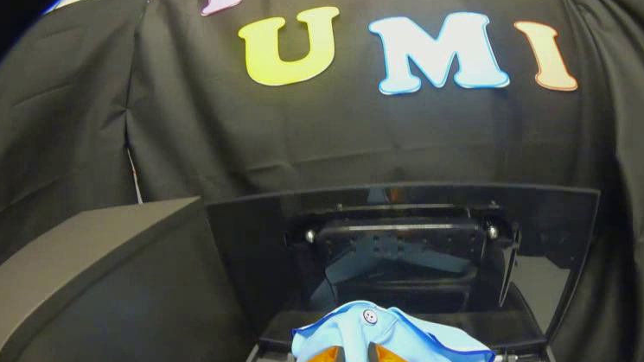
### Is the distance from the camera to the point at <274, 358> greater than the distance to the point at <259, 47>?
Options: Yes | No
No

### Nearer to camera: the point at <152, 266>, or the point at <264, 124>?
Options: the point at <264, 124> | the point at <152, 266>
the point at <152, 266>

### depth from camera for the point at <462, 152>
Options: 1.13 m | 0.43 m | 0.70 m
0.70 m

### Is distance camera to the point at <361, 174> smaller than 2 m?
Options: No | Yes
Yes

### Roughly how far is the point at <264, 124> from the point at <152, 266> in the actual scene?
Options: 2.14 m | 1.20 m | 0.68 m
0.68 m

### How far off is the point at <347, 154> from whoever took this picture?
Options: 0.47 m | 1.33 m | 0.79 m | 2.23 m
0.79 m

